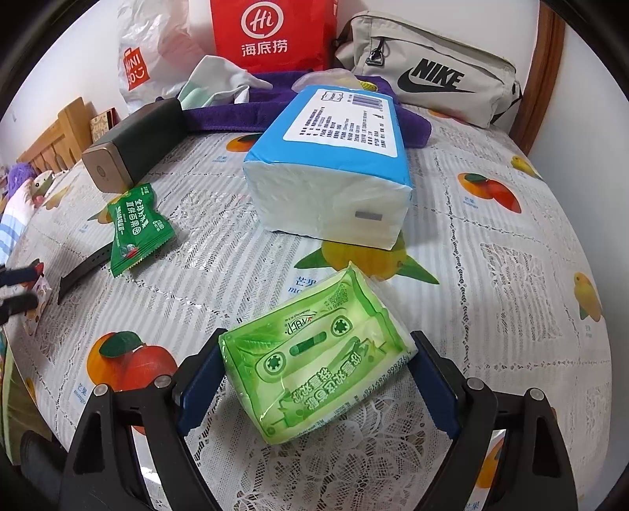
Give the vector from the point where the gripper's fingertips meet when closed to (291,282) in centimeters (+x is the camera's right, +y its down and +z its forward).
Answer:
(-1.7, -2.8, 0.7)

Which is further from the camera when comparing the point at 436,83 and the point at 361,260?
the point at 436,83

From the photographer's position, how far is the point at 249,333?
9.7cm

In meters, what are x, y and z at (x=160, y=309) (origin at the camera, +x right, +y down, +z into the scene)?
(-0.097, 0.026, 0.123)

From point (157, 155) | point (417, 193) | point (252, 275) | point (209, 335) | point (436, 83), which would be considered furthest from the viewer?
point (436, 83)

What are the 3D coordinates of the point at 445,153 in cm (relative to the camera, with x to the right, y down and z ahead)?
(14.9, -13.6, 23.7)

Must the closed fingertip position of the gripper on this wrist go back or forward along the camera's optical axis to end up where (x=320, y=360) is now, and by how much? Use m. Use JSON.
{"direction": "back", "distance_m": 0.038}

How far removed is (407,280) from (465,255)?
0.055 metres

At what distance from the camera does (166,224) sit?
0.487ft

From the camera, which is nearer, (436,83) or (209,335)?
(209,335)

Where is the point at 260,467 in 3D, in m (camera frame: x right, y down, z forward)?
(-0.027, 0.090, 0.078)

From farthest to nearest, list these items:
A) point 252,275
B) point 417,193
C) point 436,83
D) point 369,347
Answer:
point 436,83, point 417,193, point 252,275, point 369,347

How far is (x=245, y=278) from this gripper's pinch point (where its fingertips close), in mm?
54

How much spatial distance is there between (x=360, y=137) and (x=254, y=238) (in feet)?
0.301

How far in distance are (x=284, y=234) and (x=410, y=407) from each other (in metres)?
0.126

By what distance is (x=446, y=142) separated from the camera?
10.10 inches

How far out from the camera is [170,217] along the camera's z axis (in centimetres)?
16.7

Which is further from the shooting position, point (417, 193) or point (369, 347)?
point (417, 193)

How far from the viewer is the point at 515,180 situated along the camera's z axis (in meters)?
0.226

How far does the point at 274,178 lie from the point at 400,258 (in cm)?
9.0

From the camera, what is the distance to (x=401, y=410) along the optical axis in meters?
0.096

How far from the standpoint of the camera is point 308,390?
8.5 cm

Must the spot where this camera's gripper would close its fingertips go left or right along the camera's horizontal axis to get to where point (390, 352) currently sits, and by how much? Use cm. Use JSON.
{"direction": "right", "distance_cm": 2.8}

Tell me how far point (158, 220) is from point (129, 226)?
0.031m

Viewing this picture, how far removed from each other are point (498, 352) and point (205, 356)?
0.154 meters

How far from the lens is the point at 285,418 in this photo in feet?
0.264

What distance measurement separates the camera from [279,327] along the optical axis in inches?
3.89
